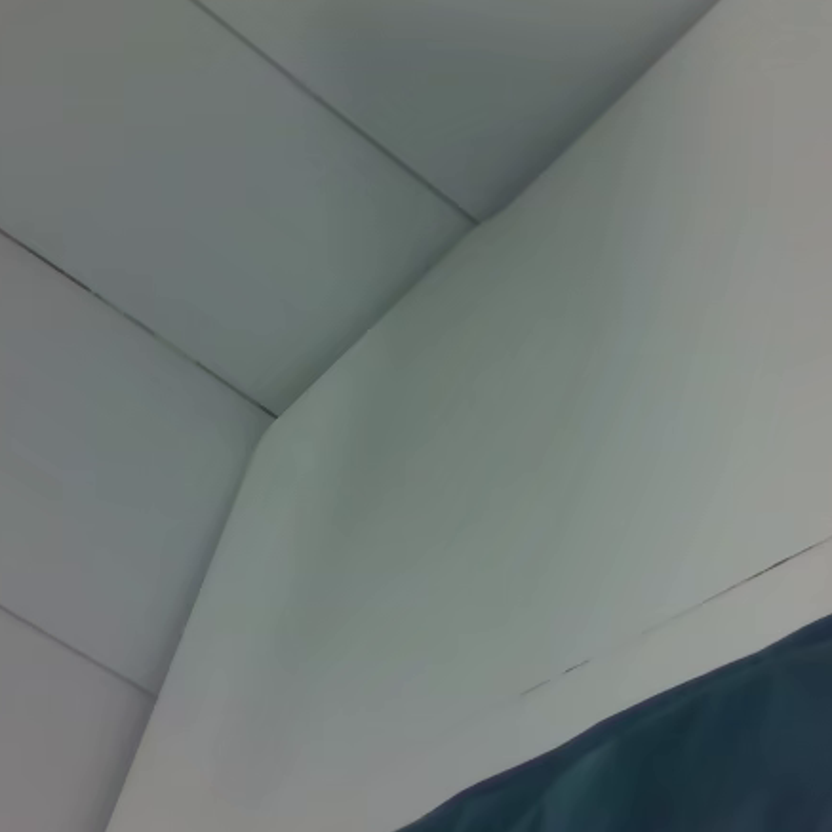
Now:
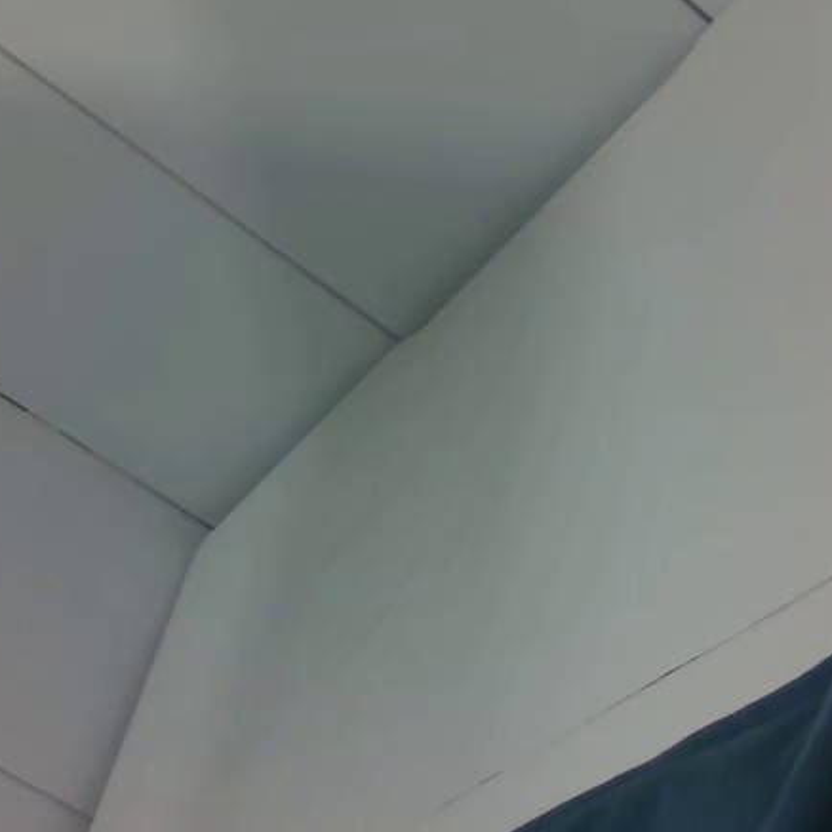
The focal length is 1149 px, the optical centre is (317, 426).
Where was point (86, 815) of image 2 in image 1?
[150, 692]
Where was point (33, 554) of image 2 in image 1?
[99, 436]
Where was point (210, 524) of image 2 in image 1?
[274, 412]
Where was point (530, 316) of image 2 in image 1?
[623, 195]
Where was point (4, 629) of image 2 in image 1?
[71, 508]
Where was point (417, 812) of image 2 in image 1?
[498, 697]
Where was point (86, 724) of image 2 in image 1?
[151, 604]
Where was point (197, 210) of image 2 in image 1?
[270, 81]
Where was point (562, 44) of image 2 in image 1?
out of view
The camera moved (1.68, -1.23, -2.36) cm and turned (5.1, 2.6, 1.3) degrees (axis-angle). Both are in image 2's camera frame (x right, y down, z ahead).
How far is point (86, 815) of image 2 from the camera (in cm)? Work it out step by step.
In image 1: (150, 692)
Lens distortion: small
Without the rotation = (150, 692) rotated by (-5.1, -2.6, -1.3) degrees = (99, 809)
Shift in x = 99 − 86 = 13 px
Pixels from centre = 99 − 317 = -218 px
Depth = (focal length × move right − pixels from centre × move ahead) ÷ shift = (1149 × 1.68 − (-218) × (-2.36)) ÷ 13 = (1930.32 − 514.48) ÷ 13 = 1415.84 ÷ 13 = 108.9 cm
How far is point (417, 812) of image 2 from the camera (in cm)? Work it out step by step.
In image 1: (498, 697)
Lens distortion: small
Without the rotation = (498, 697) rotated by (-5.1, -2.6, -1.3) degrees = (456, 802)
Shift in x = 456 − 417 = 39 px
Pixels from centre = 456 − 317 = 139 px
Depth = (focal length × move right − pixels from centre × move ahead) ÷ shift = (1149 × 1.68 − 139 × (-2.36)) ÷ 39 = (1930.32 − (-328.04)) ÷ 39 = 2258.36 ÷ 39 = 57.9 cm
